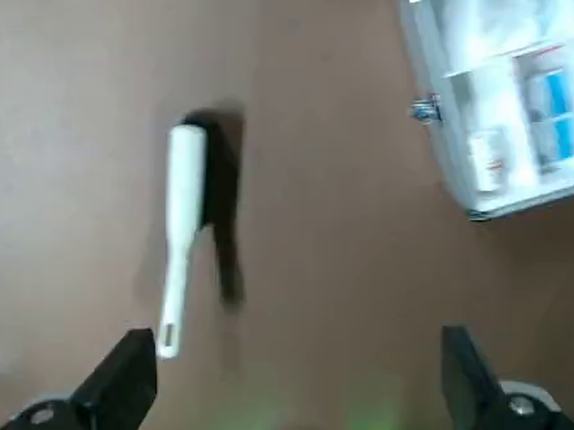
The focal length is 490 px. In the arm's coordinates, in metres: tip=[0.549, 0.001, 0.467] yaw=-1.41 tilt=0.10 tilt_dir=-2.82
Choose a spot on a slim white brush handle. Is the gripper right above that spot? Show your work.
Slim white brush handle: at (189, 139)
Where the gripper would land: (317, 123)
Gap right in the picture ≈ -0.143 m
Gap up in the picture ≈ -0.007 m
Picture right, in the arm's axes = (cos(yaw), sin(yaw)) = (cos(-1.41), sin(-1.41)) = (0.160, -0.987)
Picture up, in the arm's axes = (-sin(yaw), cos(yaw)) = (0.987, 0.160)
Move = gap right · picture right + gap up · picture up = -0.143 · (0.160, -0.987) + (-0.007) · (0.987, 0.160) = (-0.030, 0.140) m
Goal = tip + move = (0.549, 0.001) + (-0.030, 0.140) = (0.519, 0.141) m
Length of the move = √((-0.030)² + 0.140²) = 0.143 m
Lined up (within 0.02 m)? 0.143 ≥ 0.02, so no
